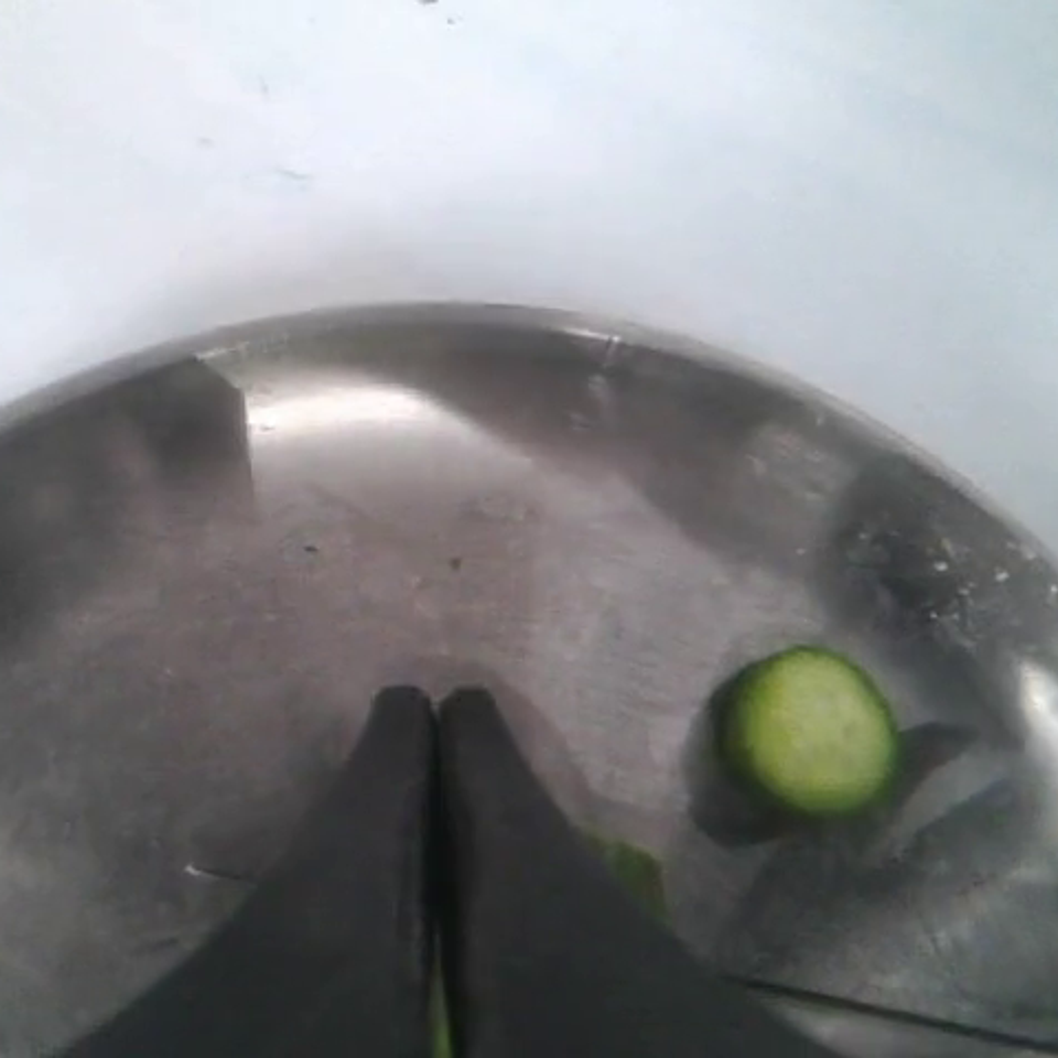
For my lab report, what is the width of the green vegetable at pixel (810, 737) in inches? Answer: 1.1
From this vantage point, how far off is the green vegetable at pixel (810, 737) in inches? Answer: 6.5
